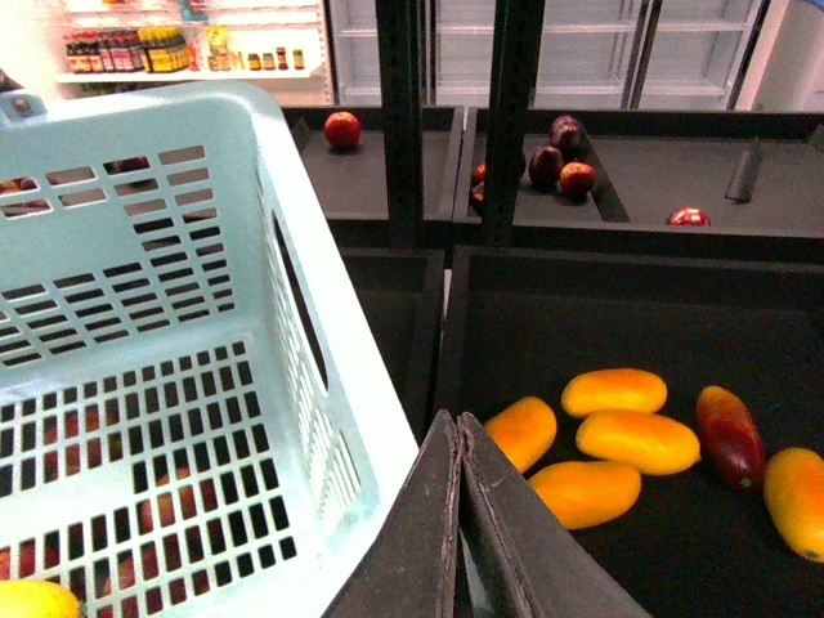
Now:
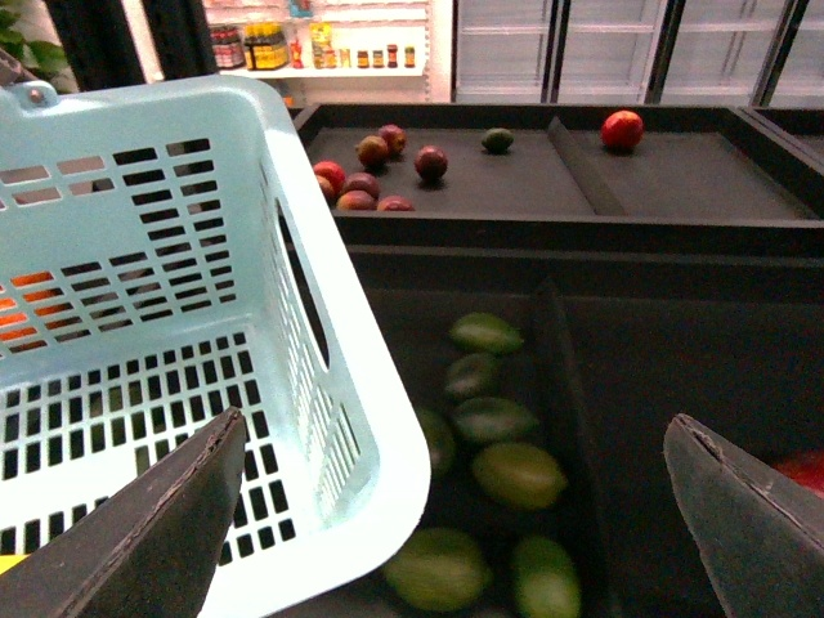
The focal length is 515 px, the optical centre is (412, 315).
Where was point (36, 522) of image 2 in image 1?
[31, 541]
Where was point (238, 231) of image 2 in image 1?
[235, 240]
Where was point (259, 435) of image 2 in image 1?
[259, 449]
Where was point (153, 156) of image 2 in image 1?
[146, 165]
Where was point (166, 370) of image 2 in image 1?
[164, 381]
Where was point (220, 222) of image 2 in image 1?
[217, 231]
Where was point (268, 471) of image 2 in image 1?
[268, 487]
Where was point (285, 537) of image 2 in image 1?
[285, 556]
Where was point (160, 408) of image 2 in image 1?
[157, 422]
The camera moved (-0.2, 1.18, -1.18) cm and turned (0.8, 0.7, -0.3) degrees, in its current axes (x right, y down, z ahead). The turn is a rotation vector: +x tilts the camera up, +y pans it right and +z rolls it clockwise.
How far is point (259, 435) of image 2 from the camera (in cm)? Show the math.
Match in image 1: (259, 449)
Lens distortion: small
Corrected for the turn = (259, 449) rotated by (-0.8, -0.7, 0.3) degrees = (251, 456)
Shift in y = 456 - 435 = 21 px
Pixels from centre = 456 - 315 = 141 px
Depth = (focal length · move down - pixels from centre · move ahead) / shift = (515 · 1.18 - 141 · (-1.18)) / 21 = (607.7 - (-166.38)) / 21 = 774.08 / 21 = 36.9 cm
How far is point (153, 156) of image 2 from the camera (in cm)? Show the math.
Match in image 1: (146, 165)
Lens distortion: small
Corrected for the turn = (146, 165) rotated by (-0.8, -0.7, 0.3) degrees = (140, 170)
Shift in y = 170 - 156 = 14 px
Pixels from centre = 170 - 315 = -145 px
Depth = (focal length · move down - pixels from centre · move ahead) / shift = (515 · 1.18 - (-145) · (-1.18)) / 14 = (607.7 - 171.1) / 14 = 436.6 / 14 = 31.2 cm
